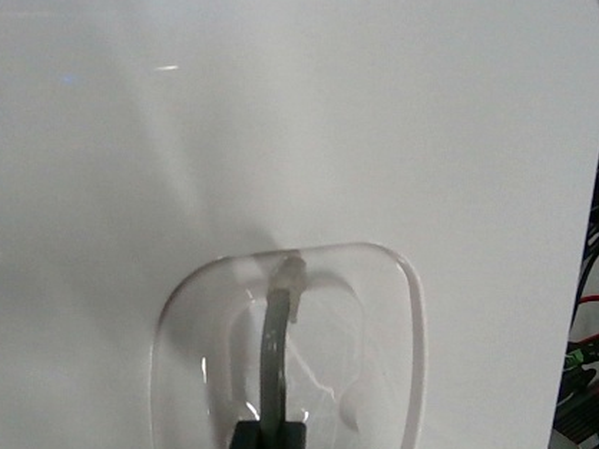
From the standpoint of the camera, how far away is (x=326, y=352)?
0.661ft

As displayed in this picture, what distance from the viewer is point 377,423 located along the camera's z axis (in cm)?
21.3

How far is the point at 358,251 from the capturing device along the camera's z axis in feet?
0.658

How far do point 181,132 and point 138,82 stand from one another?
19mm

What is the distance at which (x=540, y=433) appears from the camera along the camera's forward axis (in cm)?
23.6

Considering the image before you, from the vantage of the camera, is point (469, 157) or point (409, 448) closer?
point (469, 157)

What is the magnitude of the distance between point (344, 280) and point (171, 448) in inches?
3.48

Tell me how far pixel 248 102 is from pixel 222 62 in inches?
0.56

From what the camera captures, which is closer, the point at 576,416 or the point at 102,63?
the point at 102,63

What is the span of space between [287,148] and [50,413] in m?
0.119

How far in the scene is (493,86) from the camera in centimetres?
19.1

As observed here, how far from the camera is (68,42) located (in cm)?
16.5

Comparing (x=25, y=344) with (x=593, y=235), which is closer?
(x=25, y=344)

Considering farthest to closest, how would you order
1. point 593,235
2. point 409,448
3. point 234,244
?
point 593,235, point 409,448, point 234,244

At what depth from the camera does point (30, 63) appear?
16.4 centimetres

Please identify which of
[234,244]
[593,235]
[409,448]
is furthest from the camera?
[593,235]

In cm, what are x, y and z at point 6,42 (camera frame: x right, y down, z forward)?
(-8.3, -5.1, 16.1)

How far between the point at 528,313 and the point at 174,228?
14.2cm

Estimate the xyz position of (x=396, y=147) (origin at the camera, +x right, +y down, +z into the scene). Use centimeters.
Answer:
(3.3, -2.6, 19.1)

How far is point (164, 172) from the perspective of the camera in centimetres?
17.9

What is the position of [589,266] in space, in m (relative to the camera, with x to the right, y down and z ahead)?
(0.280, 0.040, 0.529)

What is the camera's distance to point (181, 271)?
18.7cm

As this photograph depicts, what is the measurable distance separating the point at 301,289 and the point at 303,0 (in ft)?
0.302
